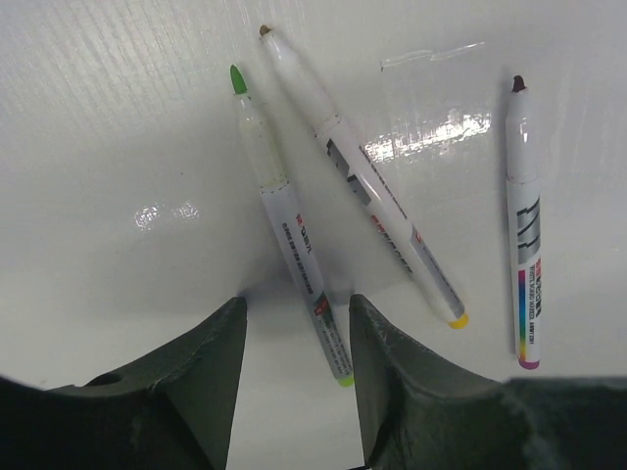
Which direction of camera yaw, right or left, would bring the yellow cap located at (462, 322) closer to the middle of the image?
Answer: right
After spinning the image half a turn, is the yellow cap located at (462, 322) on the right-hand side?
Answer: no
